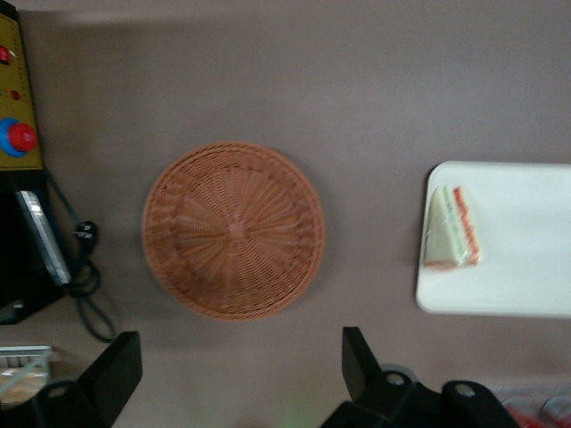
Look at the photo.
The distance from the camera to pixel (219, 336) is 645 millimeters.
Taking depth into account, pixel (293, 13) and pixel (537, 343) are 724 millimeters apart.
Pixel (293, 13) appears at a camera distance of 550 millimeters.
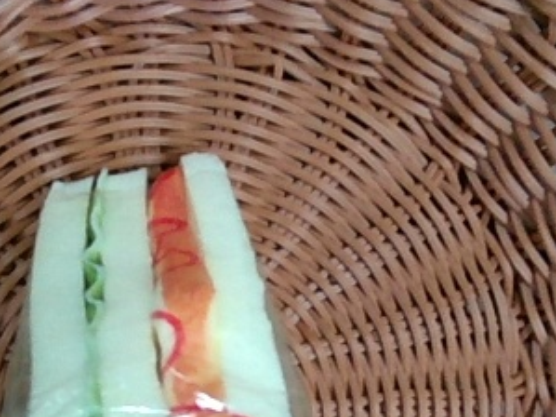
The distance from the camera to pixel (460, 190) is 220 millimeters.
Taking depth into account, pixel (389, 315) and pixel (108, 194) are 89 millimeters apart.
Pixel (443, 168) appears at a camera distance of 218 millimeters.
